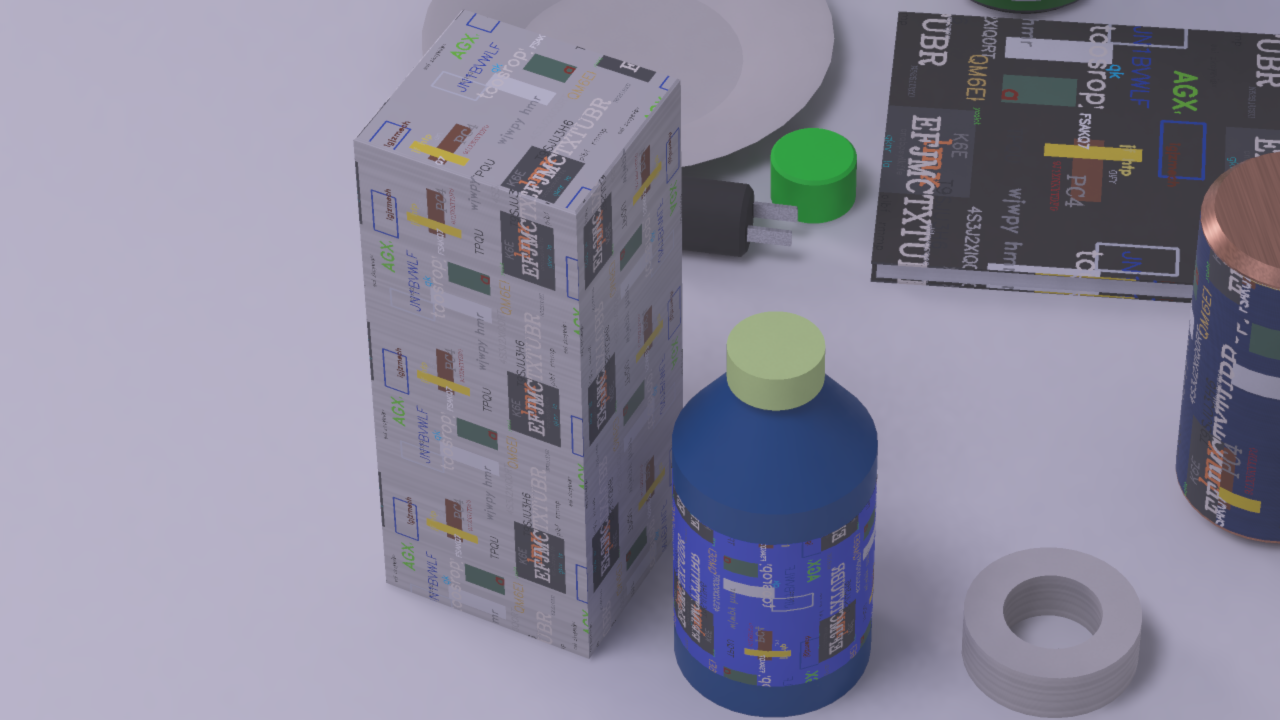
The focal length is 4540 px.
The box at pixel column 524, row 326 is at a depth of 1.37 meters.
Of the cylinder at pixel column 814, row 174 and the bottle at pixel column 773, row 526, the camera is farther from the cylinder.
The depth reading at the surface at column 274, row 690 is 1.46 meters.
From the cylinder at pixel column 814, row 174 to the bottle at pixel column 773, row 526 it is 0.25 meters.
